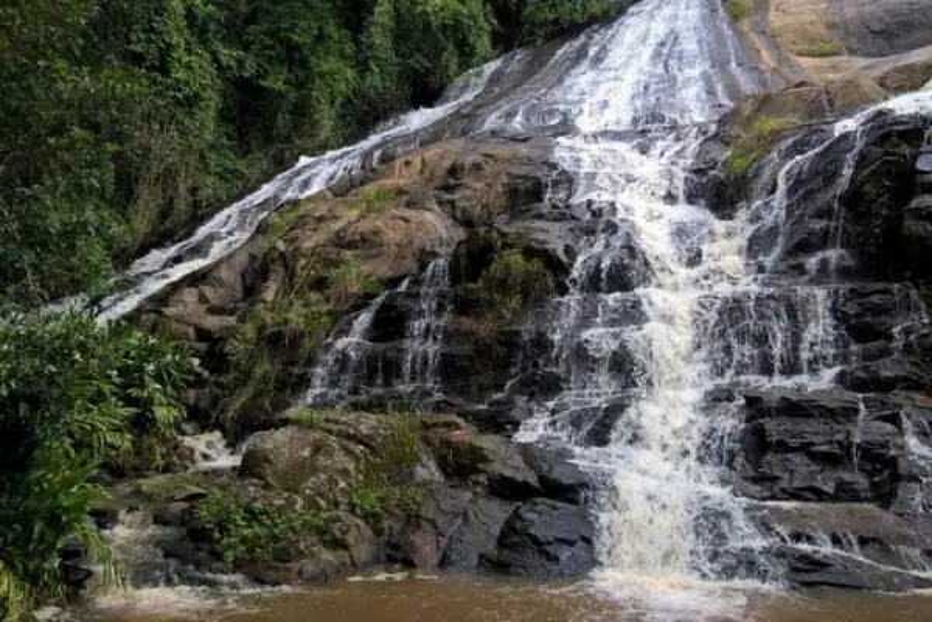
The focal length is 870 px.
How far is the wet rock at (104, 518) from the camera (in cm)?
938.7
